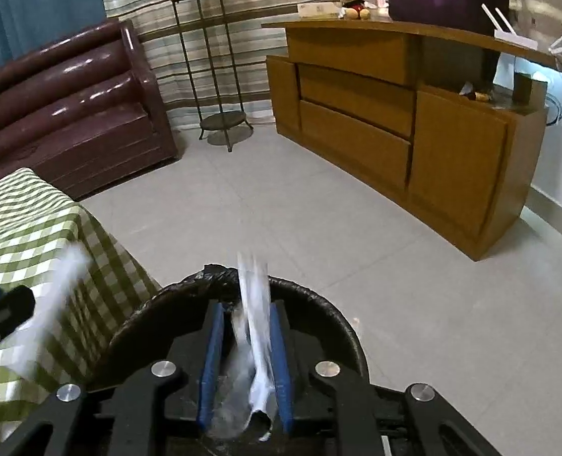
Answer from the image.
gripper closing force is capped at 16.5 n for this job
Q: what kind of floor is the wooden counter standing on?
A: a pale tiled floor
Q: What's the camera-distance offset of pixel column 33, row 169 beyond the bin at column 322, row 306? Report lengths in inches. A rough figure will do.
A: About 39 inches.
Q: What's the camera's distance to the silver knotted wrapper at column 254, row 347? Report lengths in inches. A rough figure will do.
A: It's 4 inches away.
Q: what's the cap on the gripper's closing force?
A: the closing force is capped at 16.5 n.
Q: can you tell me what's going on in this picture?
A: a gripper with blue-edged fingers is over a black bin with a pale, blurry wrapper between them, in a room with a dark red sofa and a wooden counter.
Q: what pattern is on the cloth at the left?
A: green and white checks
